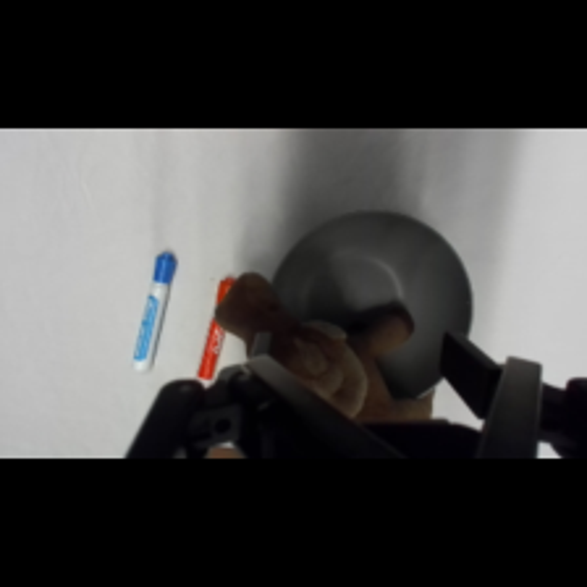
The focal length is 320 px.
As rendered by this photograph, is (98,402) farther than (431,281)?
Yes

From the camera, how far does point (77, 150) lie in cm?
30.4

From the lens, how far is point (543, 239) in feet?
1.05

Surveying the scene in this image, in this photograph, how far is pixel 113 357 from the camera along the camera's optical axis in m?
0.34

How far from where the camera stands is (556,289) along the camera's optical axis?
32.9 centimetres

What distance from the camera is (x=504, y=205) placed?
12.40 inches

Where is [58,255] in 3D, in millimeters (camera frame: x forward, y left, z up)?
(320, 238, 43)

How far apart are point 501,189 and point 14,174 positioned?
18.74 inches

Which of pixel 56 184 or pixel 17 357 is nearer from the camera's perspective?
pixel 56 184

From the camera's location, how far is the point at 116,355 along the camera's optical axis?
338 mm

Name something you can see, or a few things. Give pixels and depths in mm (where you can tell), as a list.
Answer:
- deer (321, 355)
- grey bowl (381, 294): 324 mm
- blue marker (153, 310): 318 mm
- red marker (216, 344): 323 mm

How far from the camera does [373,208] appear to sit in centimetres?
31.4

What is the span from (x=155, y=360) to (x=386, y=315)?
24.6cm

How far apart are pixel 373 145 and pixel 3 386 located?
1.516 feet

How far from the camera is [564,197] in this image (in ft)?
1.03

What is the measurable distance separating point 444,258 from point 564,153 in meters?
0.17

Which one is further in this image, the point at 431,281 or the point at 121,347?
the point at 121,347

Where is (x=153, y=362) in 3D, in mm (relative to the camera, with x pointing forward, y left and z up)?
(338, 151, -70)
